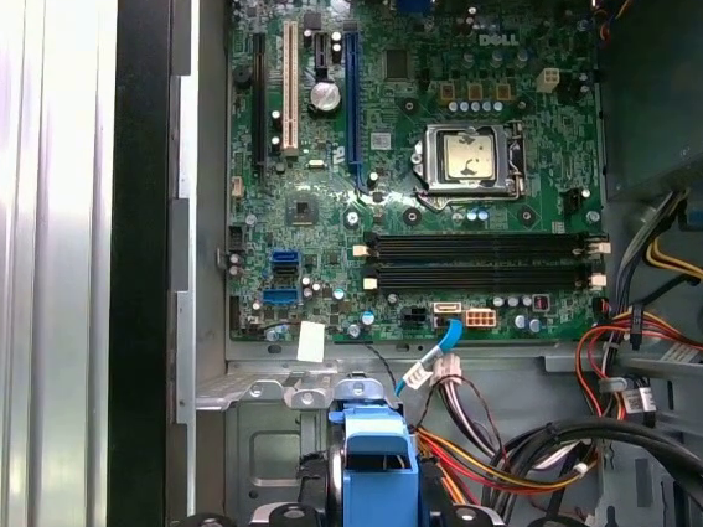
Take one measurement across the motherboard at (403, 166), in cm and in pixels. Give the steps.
Real size ~ 25.0 cm
Edges: (229, 166), (600, 166)
Apparent size = 600 - 229 = 371 px
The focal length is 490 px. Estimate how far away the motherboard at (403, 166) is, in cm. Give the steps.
Distance = focal length * real size / apparent size = 490 * 25.0 / 371 = 33.0 cm
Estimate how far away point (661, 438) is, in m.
0.235
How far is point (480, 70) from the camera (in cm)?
33.2
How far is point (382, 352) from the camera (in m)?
0.328
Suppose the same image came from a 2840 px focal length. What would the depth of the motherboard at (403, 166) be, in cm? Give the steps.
Distance = focal length * real size / apparent size = 2840 * 25.0 / 371 = 191.4 cm
